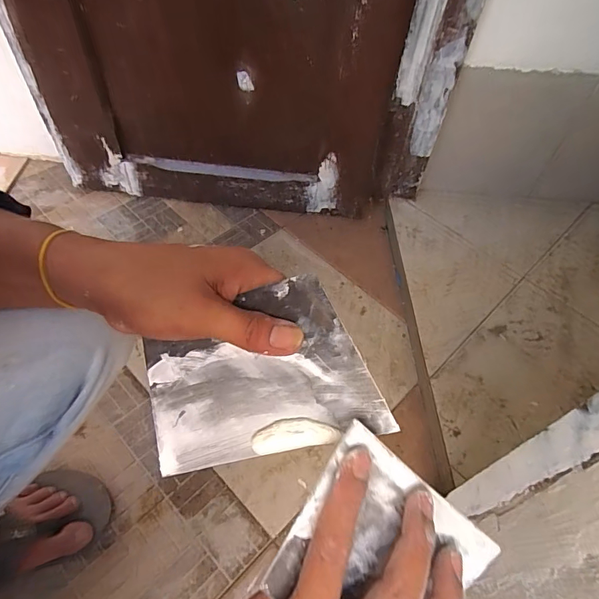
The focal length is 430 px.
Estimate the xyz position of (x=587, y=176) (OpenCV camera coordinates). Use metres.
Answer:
(0.594, -0.255, 0.886)

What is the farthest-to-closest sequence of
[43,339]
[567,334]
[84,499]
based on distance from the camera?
1. [567,334]
2. [84,499]
3. [43,339]

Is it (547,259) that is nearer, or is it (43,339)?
(43,339)

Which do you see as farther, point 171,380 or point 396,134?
point 396,134

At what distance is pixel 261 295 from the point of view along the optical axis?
246mm

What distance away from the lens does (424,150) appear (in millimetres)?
806

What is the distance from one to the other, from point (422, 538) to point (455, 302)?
595 millimetres

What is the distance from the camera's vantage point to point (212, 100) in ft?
2.422

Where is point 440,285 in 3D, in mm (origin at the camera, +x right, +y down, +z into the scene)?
(253, -25, 772)

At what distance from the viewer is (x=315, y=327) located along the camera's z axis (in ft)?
0.790

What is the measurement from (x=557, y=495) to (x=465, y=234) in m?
0.650

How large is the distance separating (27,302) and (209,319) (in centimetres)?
13.0

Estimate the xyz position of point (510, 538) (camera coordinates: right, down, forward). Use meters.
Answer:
(0.164, 0.186, 0.334)

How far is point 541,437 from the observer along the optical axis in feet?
1.029

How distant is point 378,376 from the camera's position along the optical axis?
2.268 feet

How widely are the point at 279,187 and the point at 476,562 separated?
2.395ft

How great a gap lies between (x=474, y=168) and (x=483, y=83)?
17.8 centimetres

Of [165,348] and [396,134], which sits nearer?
[165,348]

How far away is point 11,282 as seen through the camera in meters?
0.252

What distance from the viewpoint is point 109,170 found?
2.752 ft

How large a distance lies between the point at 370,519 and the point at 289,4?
2.157ft

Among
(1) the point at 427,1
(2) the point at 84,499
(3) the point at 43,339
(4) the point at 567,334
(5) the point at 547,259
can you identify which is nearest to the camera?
(3) the point at 43,339

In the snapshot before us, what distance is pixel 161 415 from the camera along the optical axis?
27.0 centimetres
